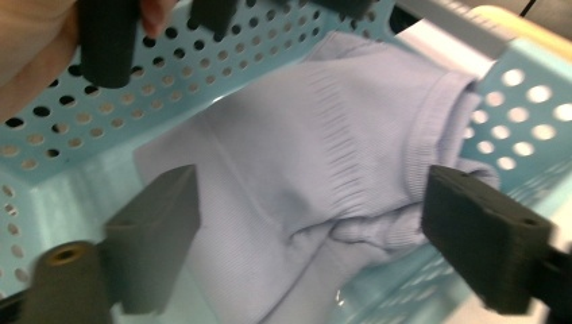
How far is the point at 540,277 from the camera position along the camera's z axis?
0.204ft

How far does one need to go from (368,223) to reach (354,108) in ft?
0.199

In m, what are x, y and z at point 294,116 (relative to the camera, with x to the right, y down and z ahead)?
(0.005, -0.025, 0.162)

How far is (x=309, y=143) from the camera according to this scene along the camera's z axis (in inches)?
6.05

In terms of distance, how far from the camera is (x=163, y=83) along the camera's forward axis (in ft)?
0.677

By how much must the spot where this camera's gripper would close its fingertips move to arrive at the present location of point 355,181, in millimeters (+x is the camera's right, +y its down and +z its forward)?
(26, 4, 35)

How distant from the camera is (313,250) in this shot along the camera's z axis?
160mm

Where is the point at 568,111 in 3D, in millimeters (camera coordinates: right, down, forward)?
(140, -25, 145)

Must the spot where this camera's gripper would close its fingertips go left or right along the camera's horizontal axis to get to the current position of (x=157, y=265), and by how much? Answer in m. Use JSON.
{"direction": "left", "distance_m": 0.038}

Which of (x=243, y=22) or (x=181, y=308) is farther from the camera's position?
(x=243, y=22)

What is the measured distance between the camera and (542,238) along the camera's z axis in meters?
0.062

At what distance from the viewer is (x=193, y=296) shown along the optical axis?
16.8cm

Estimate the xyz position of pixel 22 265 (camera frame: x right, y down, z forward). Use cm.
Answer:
(-14.2, 5.6, 15.7)

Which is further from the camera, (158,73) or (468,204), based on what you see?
(158,73)

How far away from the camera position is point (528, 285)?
2.52 inches

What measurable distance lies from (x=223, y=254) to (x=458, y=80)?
0.159 m

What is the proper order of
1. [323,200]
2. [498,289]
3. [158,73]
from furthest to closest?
[158,73], [323,200], [498,289]

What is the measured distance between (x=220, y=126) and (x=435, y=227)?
0.445 ft

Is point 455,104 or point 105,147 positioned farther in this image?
point 105,147

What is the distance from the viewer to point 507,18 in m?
0.333

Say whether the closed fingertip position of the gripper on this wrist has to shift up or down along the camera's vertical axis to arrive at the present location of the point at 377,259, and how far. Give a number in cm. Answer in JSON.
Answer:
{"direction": "down", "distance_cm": 4.2}

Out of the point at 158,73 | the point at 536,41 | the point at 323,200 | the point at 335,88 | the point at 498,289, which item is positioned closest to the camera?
the point at 498,289

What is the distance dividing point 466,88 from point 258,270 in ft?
0.499

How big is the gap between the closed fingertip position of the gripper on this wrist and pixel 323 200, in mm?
35

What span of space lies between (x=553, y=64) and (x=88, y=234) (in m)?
0.280

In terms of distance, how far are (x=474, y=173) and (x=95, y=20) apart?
8.06 inches

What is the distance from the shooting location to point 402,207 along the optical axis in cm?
14.6
